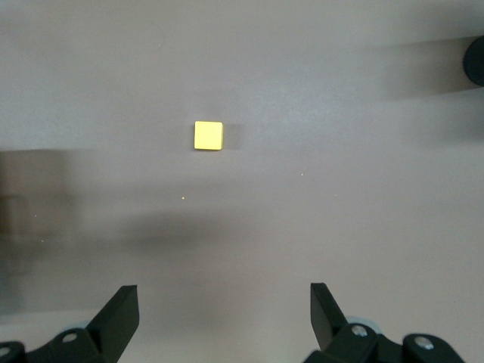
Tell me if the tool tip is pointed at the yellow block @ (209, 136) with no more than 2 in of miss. no
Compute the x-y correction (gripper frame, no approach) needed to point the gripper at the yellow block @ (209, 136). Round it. 5 cm left; 10 cm up
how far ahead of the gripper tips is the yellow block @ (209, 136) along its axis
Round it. 38 cm
